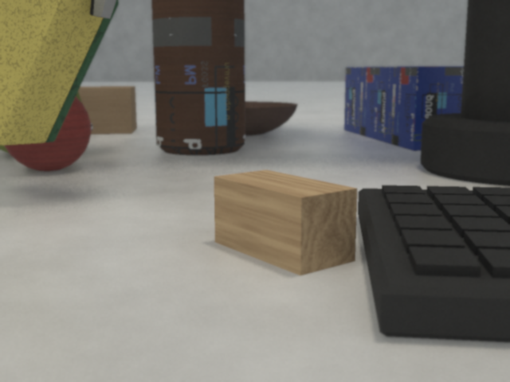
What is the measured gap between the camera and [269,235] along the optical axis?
0.21 meters

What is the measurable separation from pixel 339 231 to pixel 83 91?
48.2 cm

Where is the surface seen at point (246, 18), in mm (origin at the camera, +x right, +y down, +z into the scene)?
(-44, -906, 3238)

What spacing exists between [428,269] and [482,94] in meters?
0.25

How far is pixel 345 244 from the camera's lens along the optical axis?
0.695 ft

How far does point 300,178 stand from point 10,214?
0.14 meters

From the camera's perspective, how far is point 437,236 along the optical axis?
18.4 cm

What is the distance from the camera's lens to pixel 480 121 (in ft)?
1.22

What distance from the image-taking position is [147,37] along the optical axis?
3.29m

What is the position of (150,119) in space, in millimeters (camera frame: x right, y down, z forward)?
(-140, -96, 826)

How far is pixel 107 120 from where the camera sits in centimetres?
63.8

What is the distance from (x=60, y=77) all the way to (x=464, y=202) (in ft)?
0.65

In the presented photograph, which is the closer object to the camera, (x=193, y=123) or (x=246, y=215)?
(x=246, y=215)

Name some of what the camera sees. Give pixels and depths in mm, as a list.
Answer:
- box (399,100): 526 mm

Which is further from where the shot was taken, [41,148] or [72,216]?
[41,148]

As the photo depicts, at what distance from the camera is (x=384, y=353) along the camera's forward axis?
0.479 ft

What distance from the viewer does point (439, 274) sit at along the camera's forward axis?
0.519 feet

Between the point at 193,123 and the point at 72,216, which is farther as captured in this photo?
the point at 193,123
